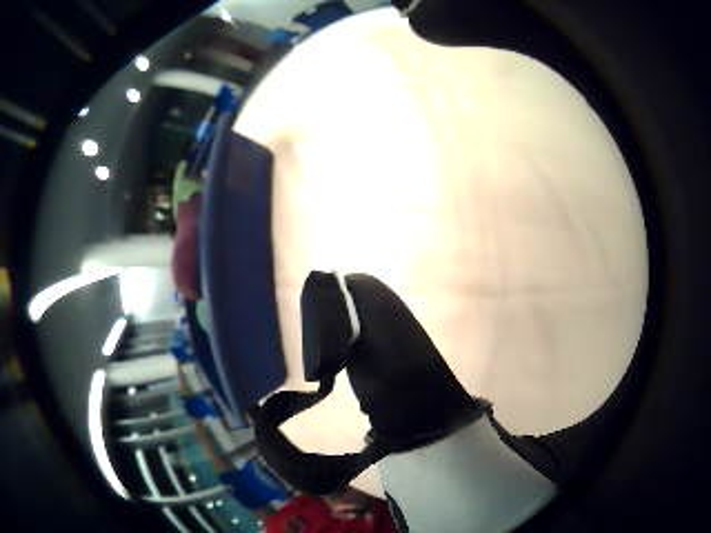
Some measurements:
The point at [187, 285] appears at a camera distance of 0.15 meters.
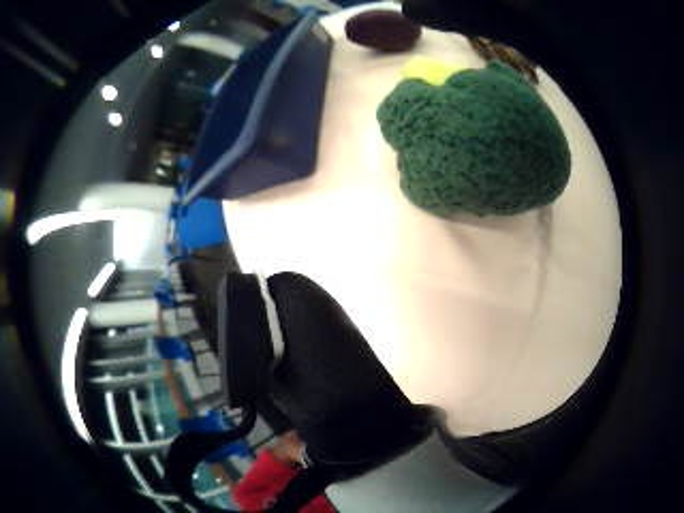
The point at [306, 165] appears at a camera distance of 0.15 meters.
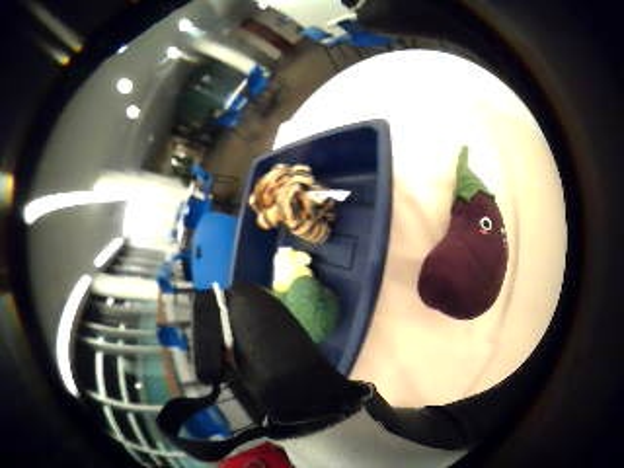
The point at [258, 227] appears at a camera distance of 0.30 meters.
